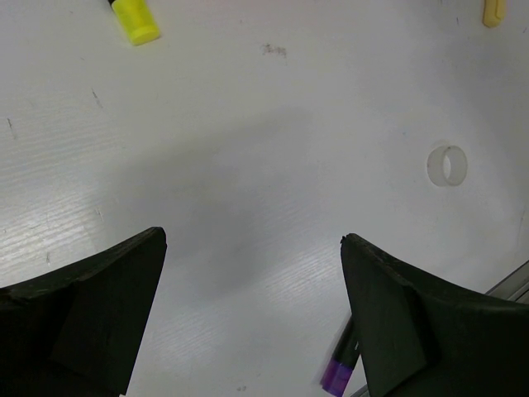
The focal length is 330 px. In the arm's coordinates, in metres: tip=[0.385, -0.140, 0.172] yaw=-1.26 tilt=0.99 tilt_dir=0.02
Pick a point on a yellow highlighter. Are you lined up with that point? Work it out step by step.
Yellow highlighter: pixel (135, 16)
Where the gripper would land, going straight down: (190, 227)
Error right in the image ≈ -0.051 m
Error up in the image ≈ 0.172 m
Image right, in the arm's axes = (cos(yaw), sin(yaw)) = (cos(-1.26), sin(-1.26)) = (0.306, -0.952)
Image up, in the arm's axes = (-sin(yaw), cos(yaw)) = (0.952, 0.306)
Move = error right × image right + error up × image up = -0.051 × (0.306, -0.952) + 0.172 × (0.952, 0.306) = (0.148, 0.101) m
New position = tip + move = (0.385, -0.140) + (0.148, 0.101) = (0.533, -0.039) m
Distance to move = √(0.148² + 0.101²) = 0.179 m
Lined up (within 0.02 m)? 0.179 ≥ 0.02, so no
